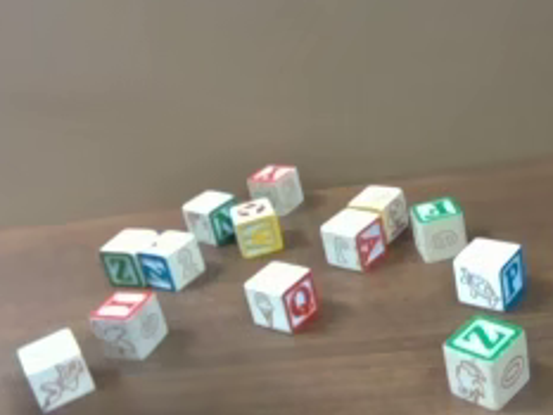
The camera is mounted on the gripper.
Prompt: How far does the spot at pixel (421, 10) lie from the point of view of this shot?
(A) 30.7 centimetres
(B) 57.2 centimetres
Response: B

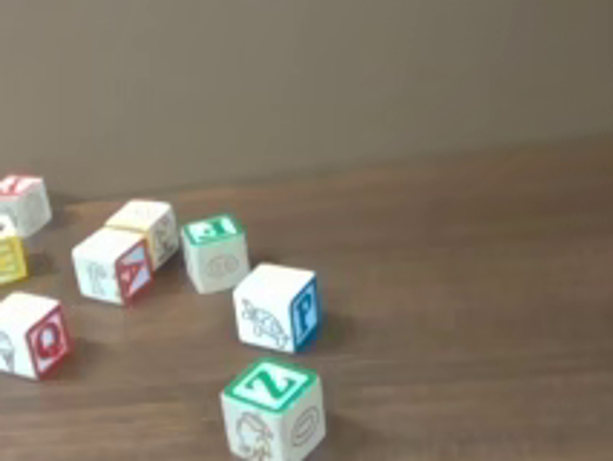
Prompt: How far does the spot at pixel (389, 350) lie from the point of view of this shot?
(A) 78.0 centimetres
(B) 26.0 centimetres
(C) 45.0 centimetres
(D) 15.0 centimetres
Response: C

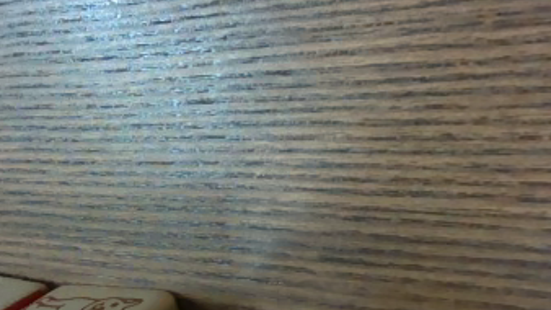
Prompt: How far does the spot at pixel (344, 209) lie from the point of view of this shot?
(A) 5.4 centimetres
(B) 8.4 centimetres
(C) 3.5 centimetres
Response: B

